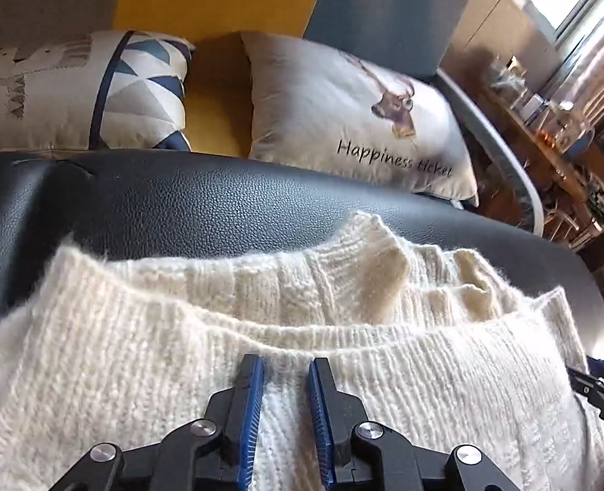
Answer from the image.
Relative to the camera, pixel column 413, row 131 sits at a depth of 0.571 m.
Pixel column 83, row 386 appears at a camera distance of 0.095 m.
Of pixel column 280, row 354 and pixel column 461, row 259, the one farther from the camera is pixel column 461, row 259.
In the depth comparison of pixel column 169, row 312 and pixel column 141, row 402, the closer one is pixel column 141, row 402.
